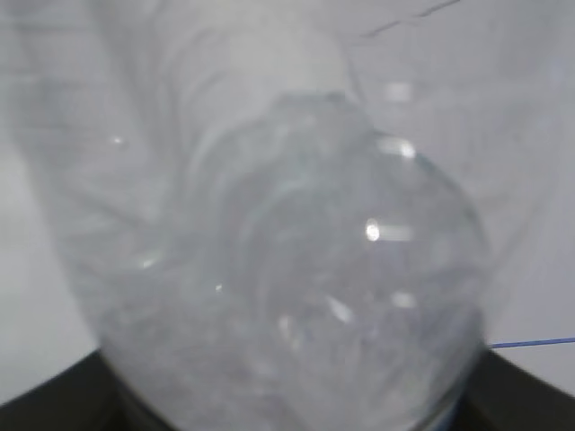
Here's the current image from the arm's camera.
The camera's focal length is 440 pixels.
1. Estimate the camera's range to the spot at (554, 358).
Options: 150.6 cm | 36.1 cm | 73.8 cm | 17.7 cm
36.1 cm
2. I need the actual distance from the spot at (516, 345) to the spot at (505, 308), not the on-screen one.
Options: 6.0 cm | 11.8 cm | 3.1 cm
3.1 cm
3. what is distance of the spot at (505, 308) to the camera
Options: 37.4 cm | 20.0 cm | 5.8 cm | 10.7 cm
37.4 cm
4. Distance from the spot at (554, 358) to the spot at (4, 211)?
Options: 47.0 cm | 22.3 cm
47.0 cm
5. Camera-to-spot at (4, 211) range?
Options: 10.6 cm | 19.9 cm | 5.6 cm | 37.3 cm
37.3 cm
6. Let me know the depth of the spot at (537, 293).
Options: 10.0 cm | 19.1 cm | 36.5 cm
36.5 cm
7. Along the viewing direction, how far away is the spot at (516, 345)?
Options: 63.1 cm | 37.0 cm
37.0 cm
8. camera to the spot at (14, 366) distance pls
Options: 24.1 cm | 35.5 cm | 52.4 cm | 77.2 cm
35.5 cm
